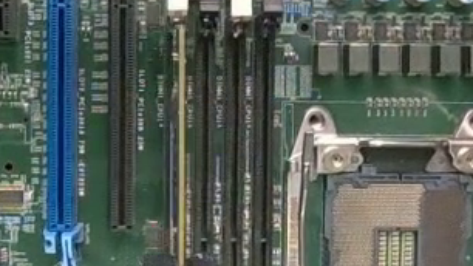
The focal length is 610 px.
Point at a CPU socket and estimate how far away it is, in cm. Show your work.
Pixel: (401, 242)
Opposite edges: (324, 255), (466, 258)
Size in the image = √((466 − 324)² + (258 − 255)²) = 142 px
Real size ≈ 5.0 cm
Distance = focal length × real size / size in the image = 610 × 5.0 / 142 = 21.5 cm
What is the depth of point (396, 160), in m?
0.21
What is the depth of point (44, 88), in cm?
21.3
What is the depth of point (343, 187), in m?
0.21
